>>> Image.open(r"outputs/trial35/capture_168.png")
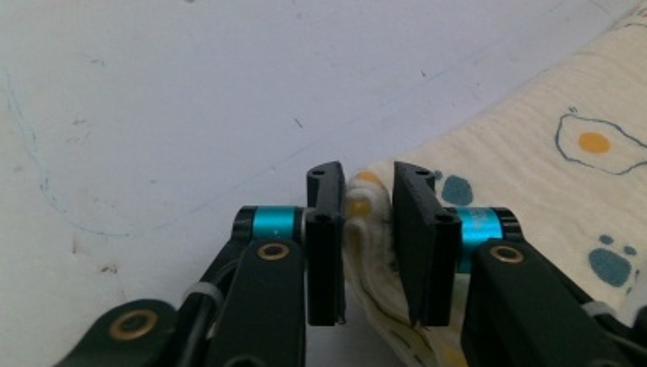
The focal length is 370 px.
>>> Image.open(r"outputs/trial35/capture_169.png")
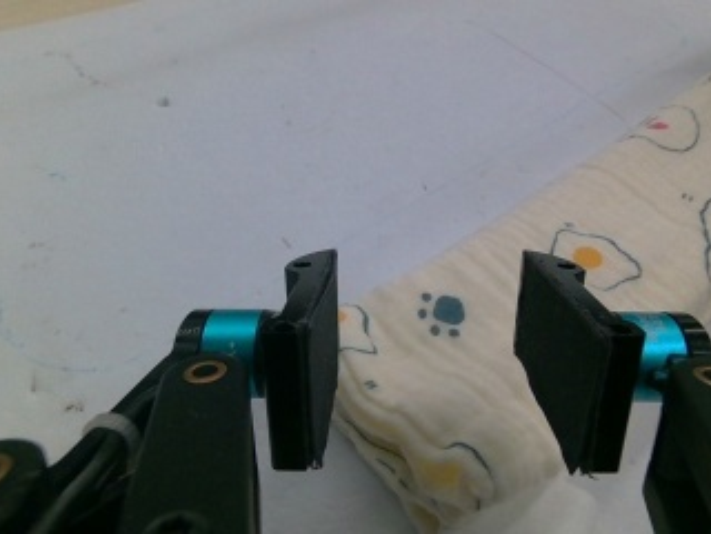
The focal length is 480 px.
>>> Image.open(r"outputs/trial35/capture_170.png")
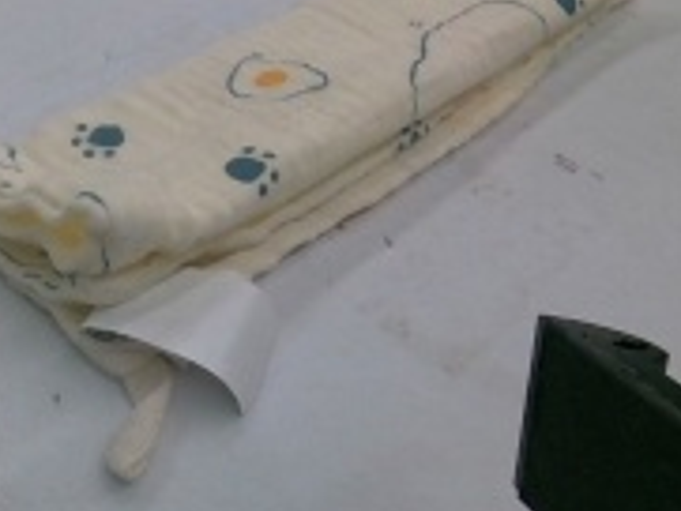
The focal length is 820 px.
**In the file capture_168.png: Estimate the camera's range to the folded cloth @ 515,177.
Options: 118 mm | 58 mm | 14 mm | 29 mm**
118 mm

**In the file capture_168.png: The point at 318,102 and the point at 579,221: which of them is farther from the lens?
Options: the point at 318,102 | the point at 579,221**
the point at 318,102

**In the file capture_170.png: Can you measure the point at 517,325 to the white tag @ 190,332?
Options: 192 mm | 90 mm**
90 mm

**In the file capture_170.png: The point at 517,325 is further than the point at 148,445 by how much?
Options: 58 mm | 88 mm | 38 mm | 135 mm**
58 mm

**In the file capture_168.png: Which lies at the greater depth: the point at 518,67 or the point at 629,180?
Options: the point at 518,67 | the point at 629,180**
the point at 518,67

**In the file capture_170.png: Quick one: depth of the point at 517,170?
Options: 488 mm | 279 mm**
279 mm

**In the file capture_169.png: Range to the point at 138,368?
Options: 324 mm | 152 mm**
152 mm

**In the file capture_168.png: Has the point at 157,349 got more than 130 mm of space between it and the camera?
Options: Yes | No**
No

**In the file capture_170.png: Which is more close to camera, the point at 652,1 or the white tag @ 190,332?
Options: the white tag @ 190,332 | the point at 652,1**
the white tag @ 190,332

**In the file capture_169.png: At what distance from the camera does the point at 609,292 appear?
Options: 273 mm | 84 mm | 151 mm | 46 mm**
151 mm

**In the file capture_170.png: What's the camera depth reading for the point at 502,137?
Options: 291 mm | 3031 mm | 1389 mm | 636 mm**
291 mm

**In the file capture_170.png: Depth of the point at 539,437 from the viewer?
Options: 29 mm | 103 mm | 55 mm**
103 mm

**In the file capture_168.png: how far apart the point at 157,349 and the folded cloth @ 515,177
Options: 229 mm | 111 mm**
111 mm

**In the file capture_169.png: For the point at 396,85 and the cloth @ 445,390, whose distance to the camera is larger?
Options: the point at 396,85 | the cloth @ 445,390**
the point at 396,85

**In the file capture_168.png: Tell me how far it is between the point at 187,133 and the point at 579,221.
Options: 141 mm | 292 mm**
141 mm

